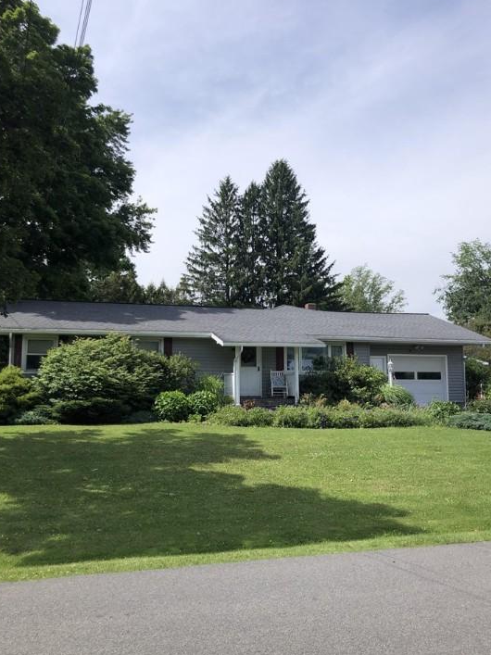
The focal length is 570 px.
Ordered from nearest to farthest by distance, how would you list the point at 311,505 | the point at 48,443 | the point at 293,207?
the point at 311,505 → the point at 48,443 → the point at 293,207

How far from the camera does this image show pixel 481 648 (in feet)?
12.7

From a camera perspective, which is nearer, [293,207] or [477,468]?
[477,468]

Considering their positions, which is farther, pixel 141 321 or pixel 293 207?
pixel 293 207

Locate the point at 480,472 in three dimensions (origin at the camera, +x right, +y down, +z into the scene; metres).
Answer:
(4.39, 2.72, 10.76)

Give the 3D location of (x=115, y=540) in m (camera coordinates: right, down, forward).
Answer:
(-1.52, 2.49, 6.68)

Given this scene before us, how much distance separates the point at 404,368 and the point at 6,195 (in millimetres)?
18961

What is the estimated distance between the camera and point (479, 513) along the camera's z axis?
8.21 m

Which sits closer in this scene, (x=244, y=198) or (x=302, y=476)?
(x=302, y=476)

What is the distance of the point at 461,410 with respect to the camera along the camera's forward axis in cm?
2053

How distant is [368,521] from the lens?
7725mm

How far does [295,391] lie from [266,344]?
2.07 m

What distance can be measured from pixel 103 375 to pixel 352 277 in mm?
55097

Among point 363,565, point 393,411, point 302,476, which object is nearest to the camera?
point 363,565

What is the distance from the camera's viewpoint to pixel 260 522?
756 cm

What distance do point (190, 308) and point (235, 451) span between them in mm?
15029

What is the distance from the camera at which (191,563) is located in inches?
224

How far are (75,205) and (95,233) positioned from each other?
5.59 feet

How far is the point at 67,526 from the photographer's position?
7.16 meters

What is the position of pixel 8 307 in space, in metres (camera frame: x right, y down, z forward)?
(-9.28, -0.80, 22.36)

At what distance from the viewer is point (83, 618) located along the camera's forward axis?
4.22m

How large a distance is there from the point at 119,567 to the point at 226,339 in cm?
1564

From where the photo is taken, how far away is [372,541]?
22.0 feet
